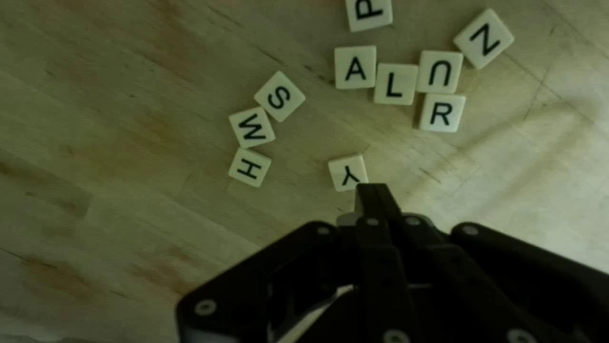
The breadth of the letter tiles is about 1.9cm.
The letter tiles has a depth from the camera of 16.4cm.
